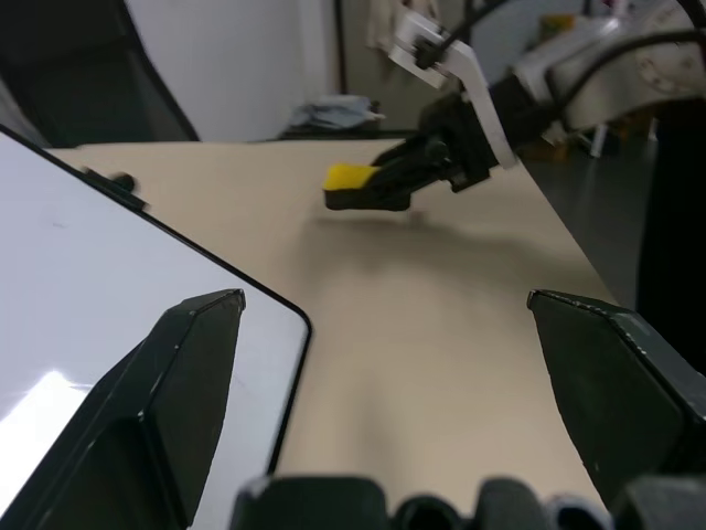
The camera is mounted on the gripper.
the point at [442, 506] distance from the eraser at [348, 179]: 11.6 inches
the point at [442, 506] or the eraser at [348, 179] farther away: The eraser at [348, 179]
the point at [545, 216] to the point at [459, 51] dist: 7.2 inches
